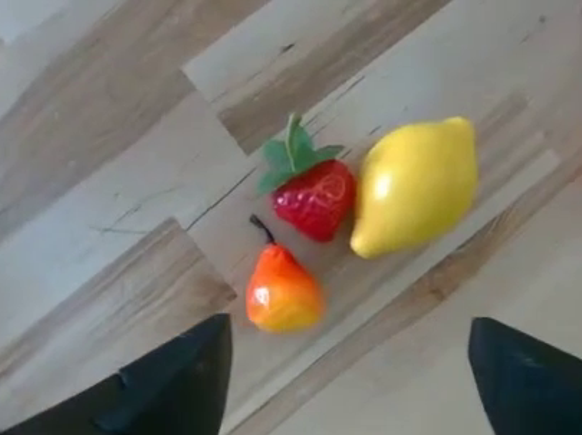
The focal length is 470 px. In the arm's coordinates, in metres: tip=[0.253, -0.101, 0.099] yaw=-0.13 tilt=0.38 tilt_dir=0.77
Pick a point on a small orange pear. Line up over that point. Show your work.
Small orange pear: pixel (280, 290)
Where the gripper would land: (289, 300)
Error right in the image: about -0.004 m
Error up in the image: about 0.005 m
Image right, in the arm's axes = (cos(yaw), sin(yaw)) = (cos(-0.13), sin(-0.13)) = (0.992, -0.130)
Image up, in the arm's axes = (-sin(yaw), cos(yaw)) = (0.130, 0.992)
Move = error right * image right + error up * image up = -0.004 * (0.992, -0.130) + 0.005 * (0.130, 0.992) = (-0.003, 0.005) m
New position = tip + move = (0.253, -0.101) + (-0.003, 0.005) = (0.250, -0.096) m
Length of the move = sqrt((-0.003)^2 + 0.005^2) = 0.006 m
Lined up to begin with (within 0.02 m)? 0.006 < 0.02, so yes
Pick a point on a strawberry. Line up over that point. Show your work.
Strawberry: pixel (313, 193)
Where the gripper would land: (289, 300)
Error right in the image: about 0.008 m
Error up in the image: about 0.040 m
Image right, in the arm's axes = (cos(yaw), sin(yaw)) = (cos(-0.13), sin(-0.13)) = (0.992, -0.130)
Image up, in the arm's axes = (-sin(yaw), cos(yaw)) = (0.130, 0.992)
Move = error right * image right + error up * image up = 0.008 * (0.992, -0.130) + 0.040 * (0.130, 0.992) = (0.013, 0.039) m
New position = tip + move = (0.253, -0.101) + (0.013, 0.039) = (0.266, -0.062) m
Length of the move = sqrt(0.013^2 + 0.039^2) = 0.041 m
Lined up to begin with (within 0.02 m)? 0.041 >= 0.02, so no
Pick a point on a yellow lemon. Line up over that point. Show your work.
Yellow lemon: pixel (416, 181)
Where the gripper would land: (289, 300)
Error right in the image: about 0.042 m
Error up in the image: about 0.044 m
Image right, in the arm's axes = (cos(yaw), sin(yaw)) = (cos(-0.13), sin(-0.13)) = (0.992, -0.130)
Image up, in the arm's axes = (-sin(yaw), cos(yaw)) = (0.130, 0.992)
Move = error right * image right + error up * image up = 0.042 * (0.992, -0.130) + 0.044 * (0.130, 0.992) = (0.047, 0.038) m
New position = tip + move = (0.253, -0.101) + (0.047, 0.038) = (0.300, -0.063) m
Length of the move = sqrt(0.047^2 + 0.038^2) = 0.060 m
Lined up to begin with (within 0.02 m)? 0.060 >= 0.02, so no
